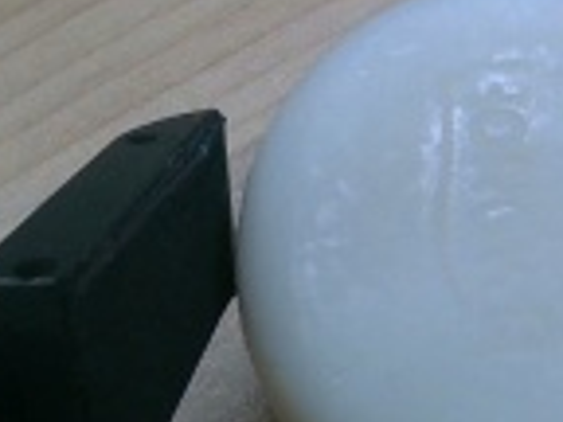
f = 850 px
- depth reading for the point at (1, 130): 6 inches
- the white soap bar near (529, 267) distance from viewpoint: 3 inches
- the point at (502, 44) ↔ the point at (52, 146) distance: 3 inches
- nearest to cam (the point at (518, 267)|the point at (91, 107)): The point at (518, 267)
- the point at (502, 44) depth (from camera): 3 inches
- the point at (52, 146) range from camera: 5 inches
